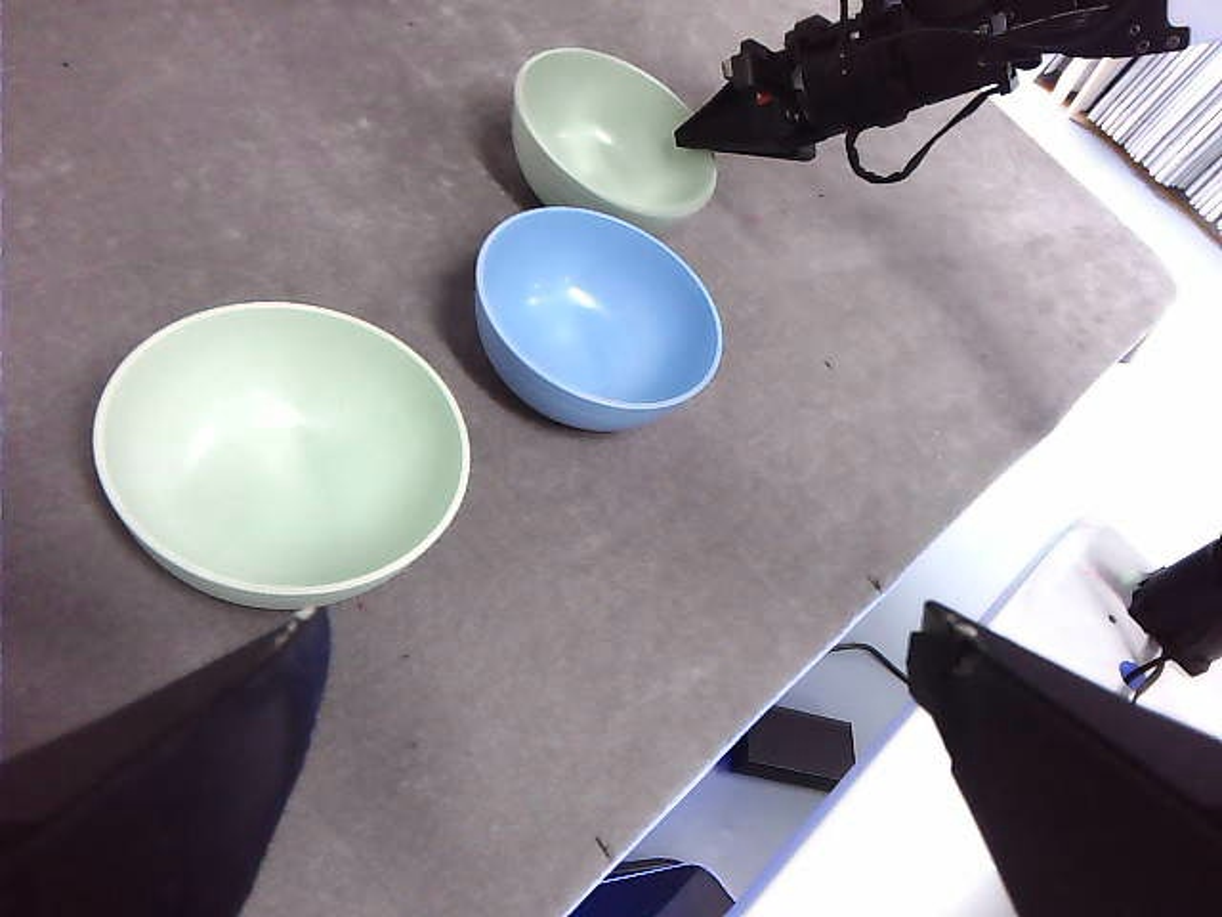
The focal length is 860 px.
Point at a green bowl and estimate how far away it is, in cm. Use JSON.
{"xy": [281, 453], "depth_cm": 39.0}
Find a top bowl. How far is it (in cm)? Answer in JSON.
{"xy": [596, 123], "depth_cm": 61.8}
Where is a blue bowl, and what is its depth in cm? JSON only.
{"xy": [600, 325], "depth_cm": 51.6}
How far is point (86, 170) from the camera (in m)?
0.445
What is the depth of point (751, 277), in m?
0.615
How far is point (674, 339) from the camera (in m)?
0.500
